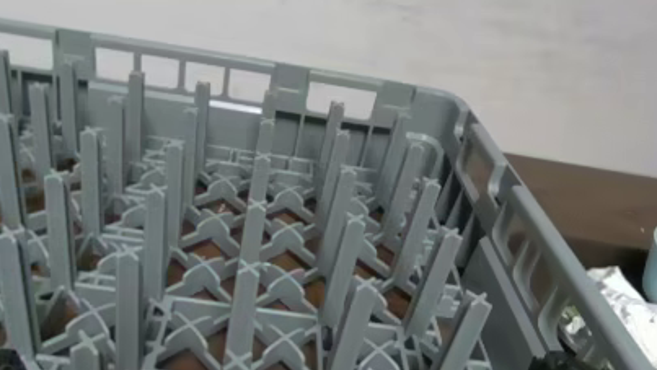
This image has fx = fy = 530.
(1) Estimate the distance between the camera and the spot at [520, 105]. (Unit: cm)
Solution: 62.9
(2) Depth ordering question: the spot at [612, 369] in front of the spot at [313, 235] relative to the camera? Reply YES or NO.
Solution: YES
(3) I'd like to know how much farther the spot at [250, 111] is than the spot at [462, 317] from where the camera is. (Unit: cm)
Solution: 21.1
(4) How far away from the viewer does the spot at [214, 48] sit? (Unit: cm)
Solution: 58.4
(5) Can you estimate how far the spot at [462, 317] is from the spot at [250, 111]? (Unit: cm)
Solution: 28.4
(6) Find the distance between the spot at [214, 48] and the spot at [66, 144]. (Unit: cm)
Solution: 21.4
